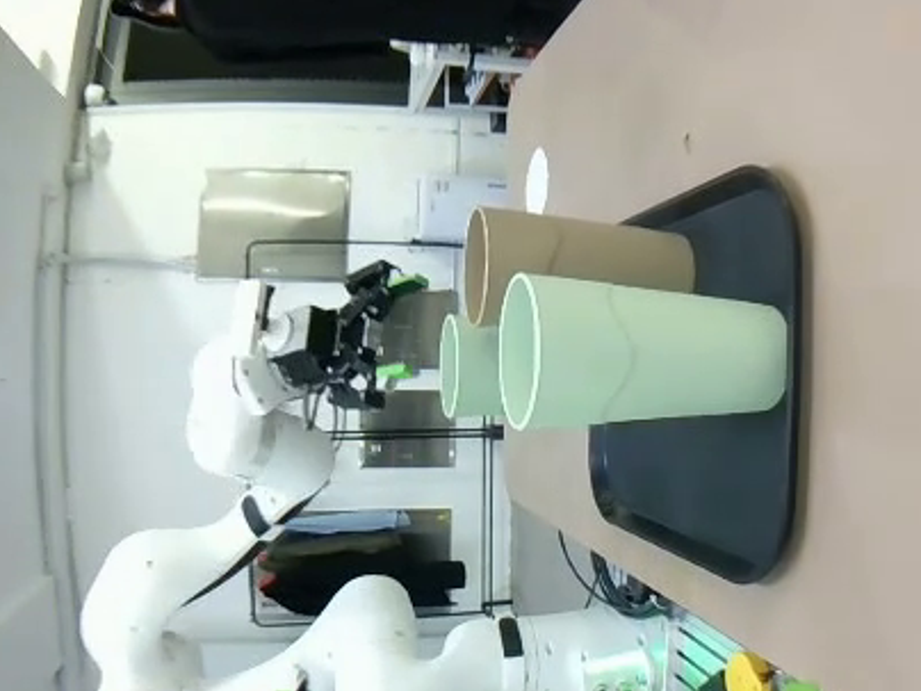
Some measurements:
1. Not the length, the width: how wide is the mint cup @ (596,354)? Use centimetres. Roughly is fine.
approx. 7 cm
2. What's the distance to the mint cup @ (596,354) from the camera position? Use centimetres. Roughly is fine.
approx. 42 cm
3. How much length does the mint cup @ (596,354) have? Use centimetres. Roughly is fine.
approx. 17 cm
